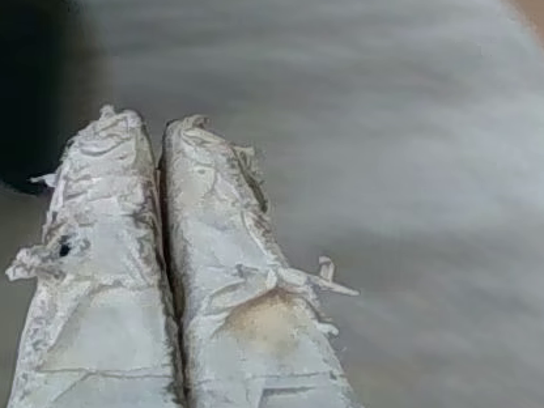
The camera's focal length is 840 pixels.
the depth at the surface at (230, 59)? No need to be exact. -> 119 centimeters.
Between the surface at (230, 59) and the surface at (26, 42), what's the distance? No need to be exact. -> 44 centimeters.
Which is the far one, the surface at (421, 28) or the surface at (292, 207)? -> The surface at (421, 28).
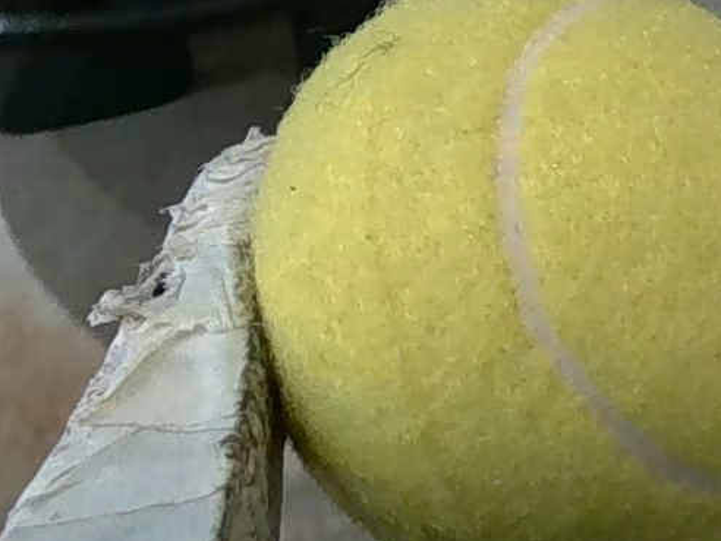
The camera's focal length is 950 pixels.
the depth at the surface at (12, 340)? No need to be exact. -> 91 centimeters.
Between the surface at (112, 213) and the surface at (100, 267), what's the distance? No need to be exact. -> 7 centimeters.
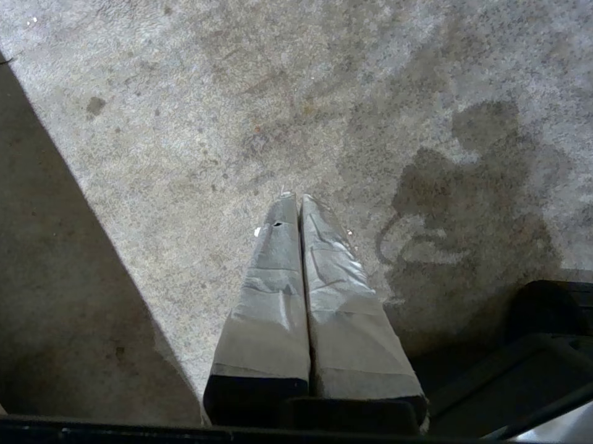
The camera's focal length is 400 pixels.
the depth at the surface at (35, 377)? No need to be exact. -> 53 centimeters.
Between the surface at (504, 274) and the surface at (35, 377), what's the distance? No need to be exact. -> 65 centimeters.
